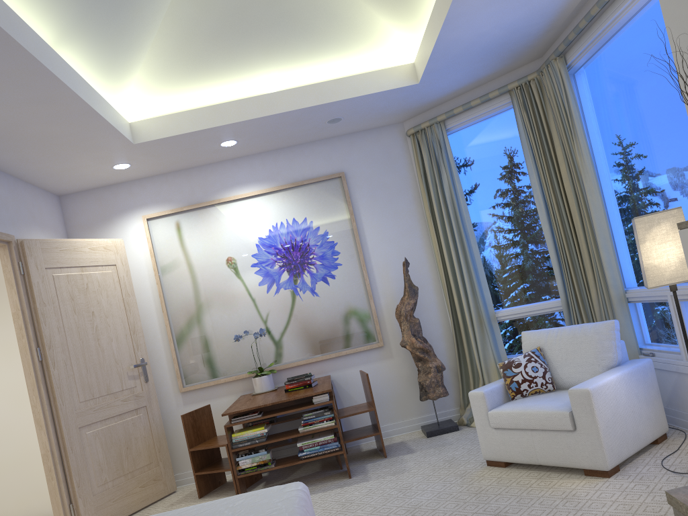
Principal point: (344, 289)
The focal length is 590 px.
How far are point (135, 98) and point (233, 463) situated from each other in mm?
2531

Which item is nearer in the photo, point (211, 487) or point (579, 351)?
point (579, 351)

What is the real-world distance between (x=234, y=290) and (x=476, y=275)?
6.32ft

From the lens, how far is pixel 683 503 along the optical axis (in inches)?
81.8

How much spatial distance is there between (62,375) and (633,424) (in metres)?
3.50

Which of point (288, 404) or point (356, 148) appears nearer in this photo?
point (288, 404)

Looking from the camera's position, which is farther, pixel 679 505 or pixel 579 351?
pixel 579 351

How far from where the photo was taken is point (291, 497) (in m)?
2.03

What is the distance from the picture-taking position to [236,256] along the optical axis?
15.9 ft

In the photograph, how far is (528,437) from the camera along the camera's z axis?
3.24m

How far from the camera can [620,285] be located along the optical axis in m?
3.75

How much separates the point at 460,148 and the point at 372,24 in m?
1.24

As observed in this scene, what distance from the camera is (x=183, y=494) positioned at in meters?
4.50

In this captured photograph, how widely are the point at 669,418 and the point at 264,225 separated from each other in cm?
318

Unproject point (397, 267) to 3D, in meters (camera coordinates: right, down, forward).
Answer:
(0.44, -0.18, 4.89)

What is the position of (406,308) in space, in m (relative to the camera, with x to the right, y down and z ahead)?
(0.49, 0.14, 4.64)

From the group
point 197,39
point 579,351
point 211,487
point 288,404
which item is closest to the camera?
point 579,351

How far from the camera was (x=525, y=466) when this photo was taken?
3.37 metres

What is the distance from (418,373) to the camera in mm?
4675

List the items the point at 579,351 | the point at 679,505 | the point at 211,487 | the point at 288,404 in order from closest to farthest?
1. the point at 679,505
2. the point at 579,351
3. the point at 288,404
4. the point at 211,487

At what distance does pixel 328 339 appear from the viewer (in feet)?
15.9

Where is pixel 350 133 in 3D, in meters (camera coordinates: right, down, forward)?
(0.05, -1.29, 4.91)

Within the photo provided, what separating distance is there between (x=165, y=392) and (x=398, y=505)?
238cm
